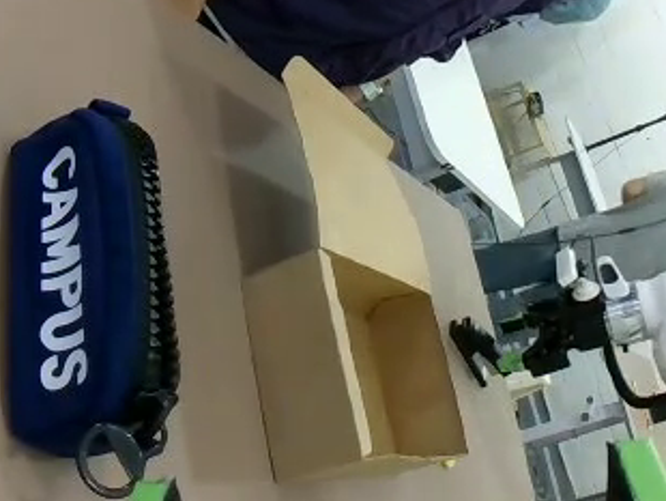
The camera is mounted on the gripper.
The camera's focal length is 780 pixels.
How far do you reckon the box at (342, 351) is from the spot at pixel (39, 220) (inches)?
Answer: 11 inches
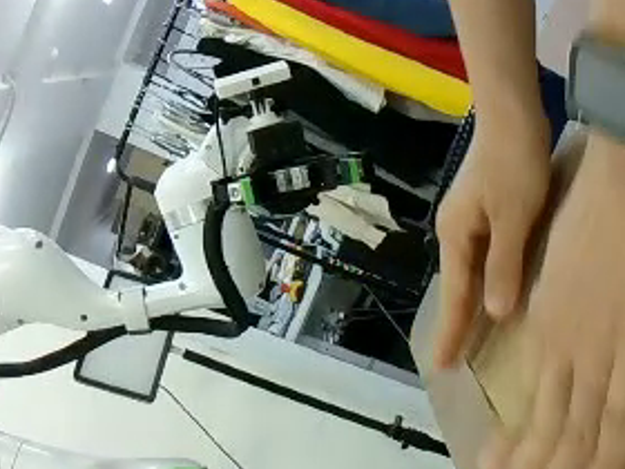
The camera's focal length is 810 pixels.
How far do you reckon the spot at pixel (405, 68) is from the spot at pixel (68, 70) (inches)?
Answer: 152 inches
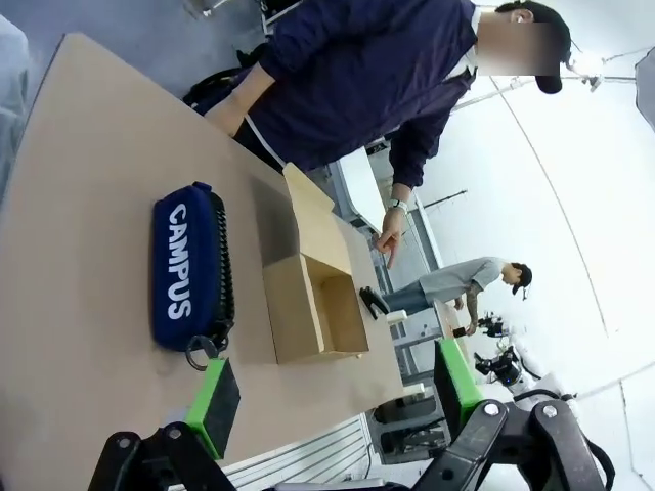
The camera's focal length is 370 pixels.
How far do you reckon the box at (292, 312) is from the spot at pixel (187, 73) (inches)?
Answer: 80 inches
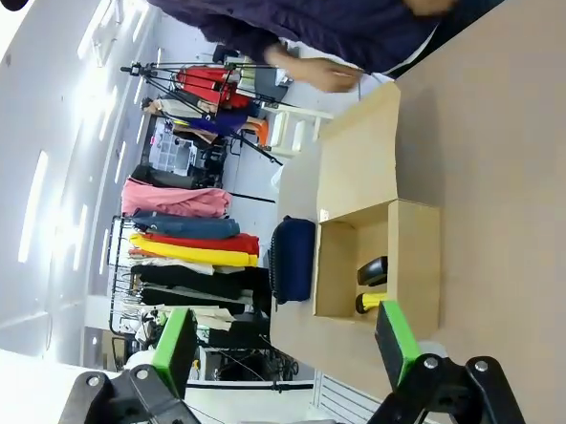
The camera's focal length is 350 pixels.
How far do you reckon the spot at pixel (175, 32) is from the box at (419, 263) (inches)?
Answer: 268 inches
